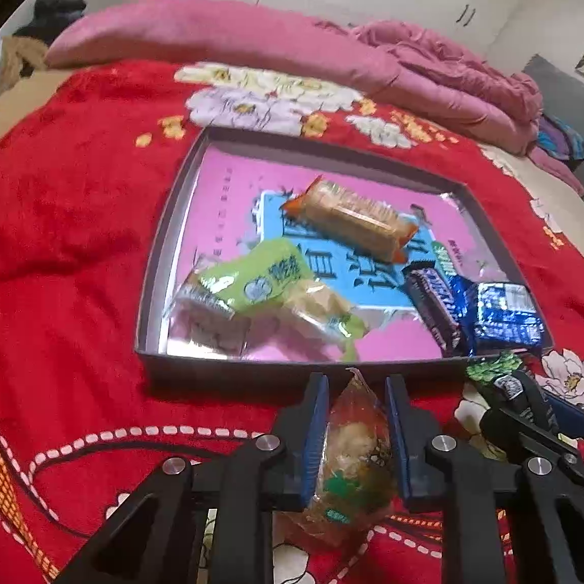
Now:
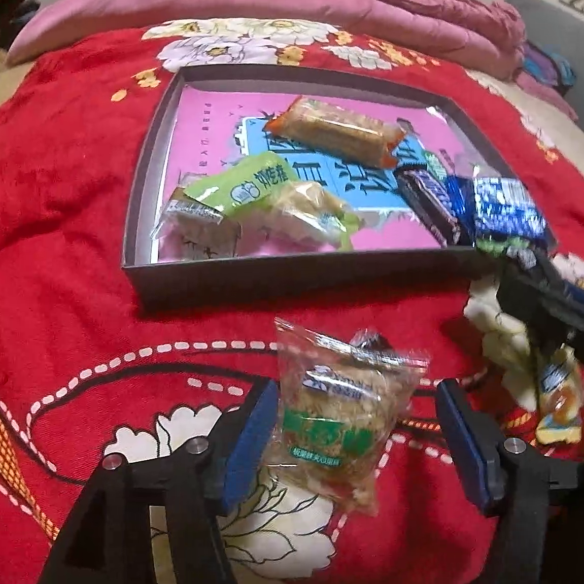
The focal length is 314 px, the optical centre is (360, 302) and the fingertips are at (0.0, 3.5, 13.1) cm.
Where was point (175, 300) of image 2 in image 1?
[183, 383]
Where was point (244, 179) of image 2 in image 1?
[258, 274]
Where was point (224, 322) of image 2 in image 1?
[229, 413]
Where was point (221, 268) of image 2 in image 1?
[231, 366]
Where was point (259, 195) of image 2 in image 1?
[271, 292]
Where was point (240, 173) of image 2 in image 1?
[254, 264]
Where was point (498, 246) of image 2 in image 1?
[488, 372]
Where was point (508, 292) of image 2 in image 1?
[491, 418]
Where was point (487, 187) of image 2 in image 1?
[491, 293]
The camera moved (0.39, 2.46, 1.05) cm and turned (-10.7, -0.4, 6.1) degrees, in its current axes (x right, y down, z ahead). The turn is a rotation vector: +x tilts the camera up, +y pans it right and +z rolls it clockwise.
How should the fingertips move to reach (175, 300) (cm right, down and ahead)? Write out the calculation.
Match in image 1: (183, 383)
Lens distortion: too large to triangulate
Depth by eye ≈ 13.0 cm
Right of the camera ≈ -8.7 cm
Down from the camera ≈ -0.1 cm
From the fingertips = (right, down, depth) - fingertips = (-8.7, -0.1, 13.0) - (0.0, 3.5, 13.1) = (-8.7, -3.6, -0.1) cm
Would the fingertips close on that exact spot? no
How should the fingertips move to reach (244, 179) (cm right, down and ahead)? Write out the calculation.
Match in image 1: (258, 274)
Lens distortion: too large to triangulate
Depth by eye ≈ 14.5 cm
Right of the camera ≈ -6.0 cm
Down from the camera ≈ -6.3 cm
From the fingertips = (right, down, depth) - fingertips = (-6.0, -6.3, 14.5) - (0.0, 3.5, 13.1) = (-6.0, -9.8, 1.4) cm
Would the fingertips close on that exact spot? no
